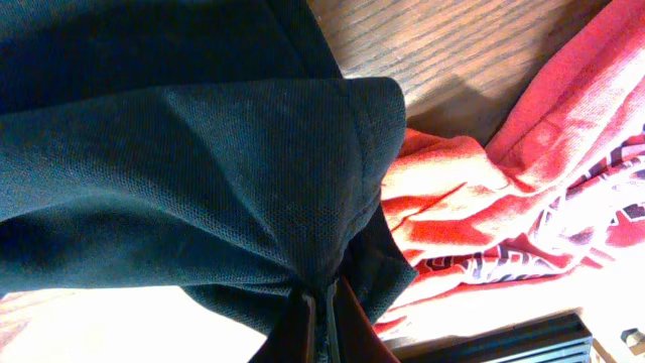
Prompt: How far away from the viewer does the surface at (590,176) sit?
A. 17.2cm
B. 8.9cm
Response: A. 17.2cm

Prompt: camera-to-surface at (589,268) minus camera-to-surface at (510,231)?
A. 6.2cm
B. 11.5cm
C. 3.4cm
D. 1.8cm
Response: C. 3.4cm

Prompt: Any idea how far the surface at (479,186) is from the surface at (510,231)?
A. 1.0cm
B. 6.0cm
C. 1.9cm
D. 3.3cm
Response: D. 3.3cm

Prompt: Estimate how far from the lens the surface at (479,186) is.
A. 15.3cm
B. 25.6cm
Response: A. 15.3cm

